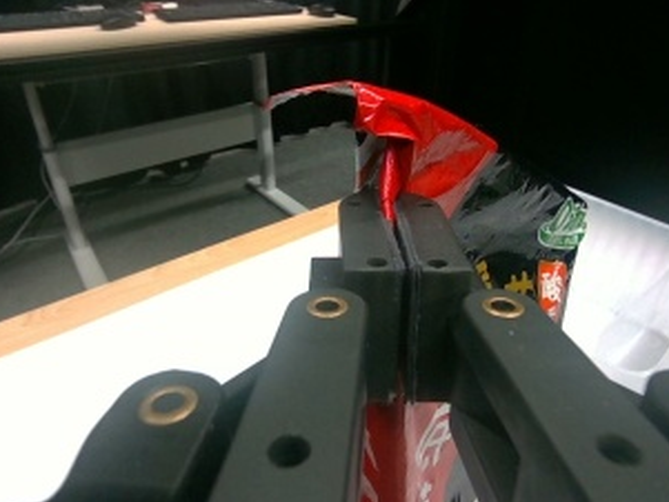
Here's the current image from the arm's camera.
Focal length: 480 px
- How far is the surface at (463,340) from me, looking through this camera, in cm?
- 7.7 cm
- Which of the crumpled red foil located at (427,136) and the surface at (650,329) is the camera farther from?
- the surface at (650,329)
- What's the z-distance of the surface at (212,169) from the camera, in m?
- 2.286 m
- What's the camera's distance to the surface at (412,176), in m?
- 0.123 m
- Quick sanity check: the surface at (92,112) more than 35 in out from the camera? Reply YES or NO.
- YES
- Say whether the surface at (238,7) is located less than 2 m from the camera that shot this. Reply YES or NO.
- YES
